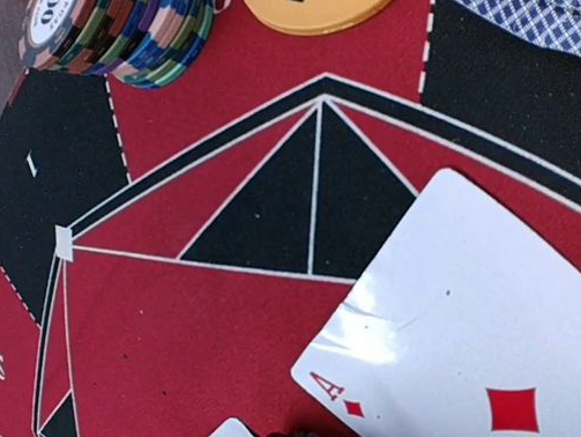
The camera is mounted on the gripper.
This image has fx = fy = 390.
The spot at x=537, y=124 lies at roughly seven centimetres from the camera.
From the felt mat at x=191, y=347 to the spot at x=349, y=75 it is eight centimetres.
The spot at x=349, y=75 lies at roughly nine centimetres from the camera.
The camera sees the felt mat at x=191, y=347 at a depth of eleven centimetres.
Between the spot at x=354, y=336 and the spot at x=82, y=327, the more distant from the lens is the spot at x=82, y=327.
